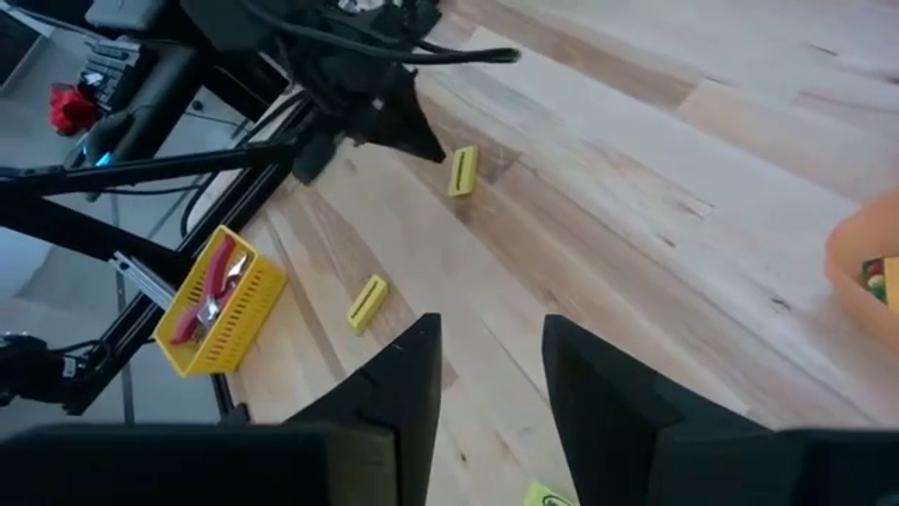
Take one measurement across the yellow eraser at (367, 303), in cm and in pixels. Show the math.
Actual size ≈ 5.4 cm
Edges: (352, 326), (383, 279)
Apparent size = √((383 − 352)² + (326 − 279)²) = 56 px
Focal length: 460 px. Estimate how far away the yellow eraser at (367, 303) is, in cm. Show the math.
Distance from the camera = focal length × actual size ÷ apparent size = 460 × 5.4 ÷ 56 = 44.4 cm
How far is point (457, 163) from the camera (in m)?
0.449
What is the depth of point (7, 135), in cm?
381.1
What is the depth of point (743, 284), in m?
0.285
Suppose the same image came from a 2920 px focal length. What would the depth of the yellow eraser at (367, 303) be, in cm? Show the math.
Distance from the camera = focal length × actual size ÷ apparent size = 2920 × 5.4 ÷ 56 = 281.6 cm
